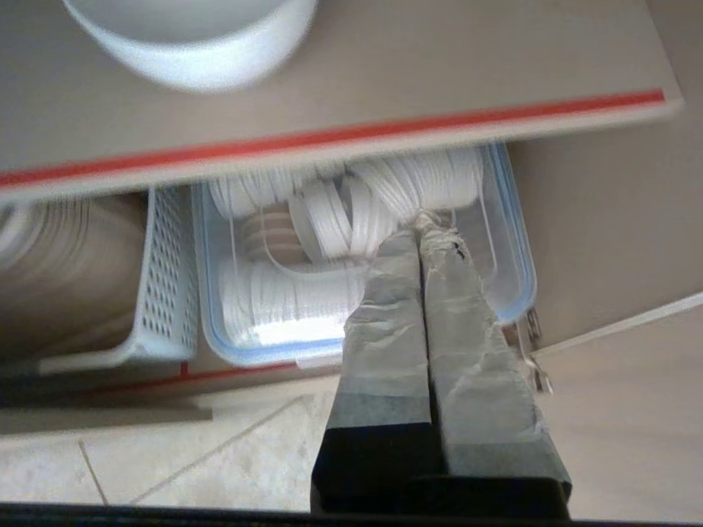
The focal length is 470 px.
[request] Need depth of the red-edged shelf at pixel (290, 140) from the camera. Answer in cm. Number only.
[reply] 24.5
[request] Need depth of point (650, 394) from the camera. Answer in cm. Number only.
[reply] 31.0
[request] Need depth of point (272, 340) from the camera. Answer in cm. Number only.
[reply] 41.3
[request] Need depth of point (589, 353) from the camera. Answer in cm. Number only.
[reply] 39.0
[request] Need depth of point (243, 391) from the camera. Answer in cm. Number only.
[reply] 59.8
